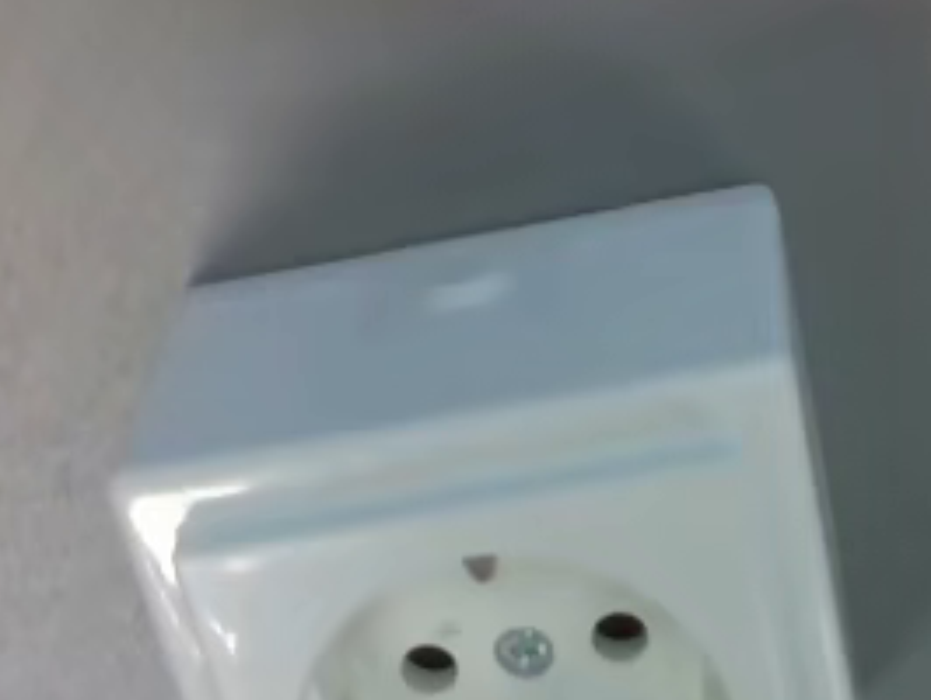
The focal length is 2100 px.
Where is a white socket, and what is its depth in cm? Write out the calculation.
Location: (470, 509)
Opposite edges: (171, 661), (827, 555)
Apparent size = sqrt((827 - 171)^2 + (661 - 555)^2) = 665 px
True size: about 5.9 cm
Distance = focal length * true size / apparent size = 2100 * 5.9 / 665 = 18.6 cm
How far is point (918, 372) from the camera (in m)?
0.227
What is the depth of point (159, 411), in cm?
19.5
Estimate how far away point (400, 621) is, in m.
0.202
